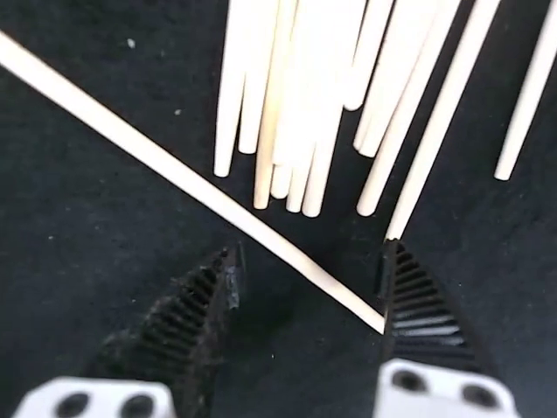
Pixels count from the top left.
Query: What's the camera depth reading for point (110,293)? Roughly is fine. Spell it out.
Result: Five inches.
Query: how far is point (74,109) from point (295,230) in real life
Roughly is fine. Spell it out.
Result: Three inches.
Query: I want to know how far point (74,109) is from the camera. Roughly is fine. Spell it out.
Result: Four inches.
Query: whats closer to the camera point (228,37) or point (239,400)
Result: Point (228,37).
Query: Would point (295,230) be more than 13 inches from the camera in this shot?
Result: No.
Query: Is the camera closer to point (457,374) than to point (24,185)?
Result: Yes.
